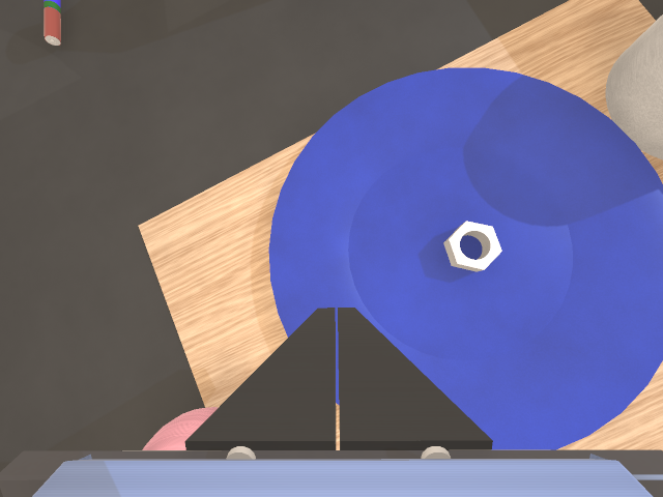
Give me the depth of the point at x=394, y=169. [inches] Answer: 8.2 in
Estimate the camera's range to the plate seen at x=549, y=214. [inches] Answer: 7.5 in
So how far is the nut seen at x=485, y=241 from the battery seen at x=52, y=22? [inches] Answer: 14.6 in
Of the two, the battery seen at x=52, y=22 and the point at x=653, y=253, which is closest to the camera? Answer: The point at x=653, y=253
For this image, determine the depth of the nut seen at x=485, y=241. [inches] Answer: 7.3 in
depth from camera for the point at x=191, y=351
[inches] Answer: 8.2 in
